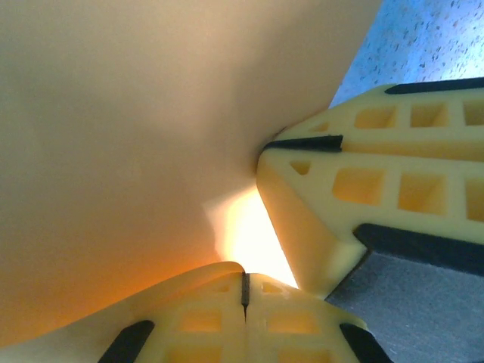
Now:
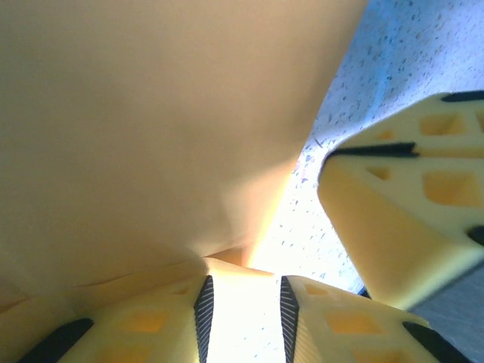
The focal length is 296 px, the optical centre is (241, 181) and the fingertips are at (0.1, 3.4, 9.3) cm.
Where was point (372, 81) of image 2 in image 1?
[405, 67]
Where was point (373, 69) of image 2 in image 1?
[407, 54]
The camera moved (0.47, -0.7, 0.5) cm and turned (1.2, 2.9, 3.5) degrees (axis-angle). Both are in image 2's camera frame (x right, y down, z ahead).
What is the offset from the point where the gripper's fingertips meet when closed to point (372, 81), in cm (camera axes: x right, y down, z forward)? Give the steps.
Match in image 1: (405, 67)
Lens distortion: small
Corrected for the turn = (405, 67) rotated by (-1.2, -2.9, -3.5) degrees = (378, 68)
Shift in y = 68 - 81 = -13 px
Pixels from centre = 68 - 181 = -113 px
Depth = (focal length × move down - pixels from centre × move ahead) / shift = (296 × (-0.7) - (-113) × 0.5) / (-13) = (-207.2 - (-56.5)) / (-13) = -150.7 / (-13) = 11.6 cm
Right of the camera = (x - centre x) × depth / focal length = (372 - 241) × 11.6 / 296 = 5.1 cm
Down from the camera = (y - centre y) × depth / focal length = (81 - 181) × 11.6 / 296 = -3.9 cm
From the fingertips = (right, down, depth) - fingertips = (5.1, -3.9, 11.6) - (0.1, 3.4, 9.3) = (5.0, -7.3, 2.3) cm
Would closing now pinch that exact spot? no
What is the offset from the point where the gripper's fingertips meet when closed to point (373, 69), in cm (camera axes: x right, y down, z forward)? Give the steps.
Match in image 1: (407, 54)
Lens distortion: small
Corrected for the turn = (407, 54) rotated by (-1.2, -2.9, -3.5) degrees = (379, 55)
Shift in y = 55 - 69 = -14 px
Pixels from centre = 55 - 181 = -126 px
Depth = (focal length × move down - pixels from centre × move ahead) / shift = (296 × (-0.7) - (-126) × 0.5) / (-14) = (-207.2 - (-63)) / (-14) = -144.2 / (-14) = 10.3 cm
Right of the camera = (x - centre x) × depth / focal length = (373 - 241) × 10.3 / 296 = 4.6 cm
Down from the camera = (y - centre y) × depth / focal length = (69 - 181) × 10.3 / 296 = -3.9 cm
From the fingertips = (right, down, depth) - fingertips = (4.6, -3.9, 10.3) - (0.1, 3.4, 9.3) = (4.5, -7.3, 1.0) cm
Would closing now pinch that exact spot? no
